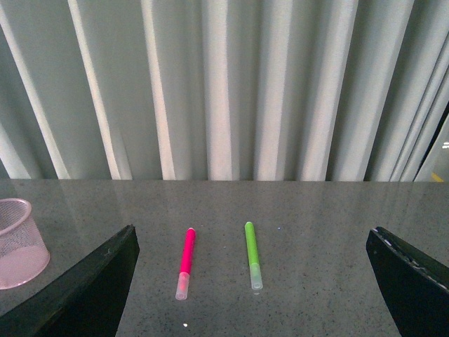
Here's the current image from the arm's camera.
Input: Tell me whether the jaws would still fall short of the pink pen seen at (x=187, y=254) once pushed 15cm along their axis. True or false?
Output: true
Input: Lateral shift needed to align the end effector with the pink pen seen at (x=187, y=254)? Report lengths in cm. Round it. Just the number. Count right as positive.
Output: -7
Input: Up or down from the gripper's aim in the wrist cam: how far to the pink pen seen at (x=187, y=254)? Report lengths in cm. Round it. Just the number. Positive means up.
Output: -26
